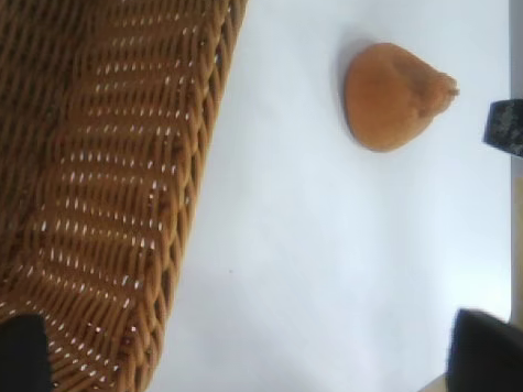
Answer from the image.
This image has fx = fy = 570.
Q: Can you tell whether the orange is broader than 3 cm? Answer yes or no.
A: yes
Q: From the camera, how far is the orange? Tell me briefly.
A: Estimated at 42.1 cm.
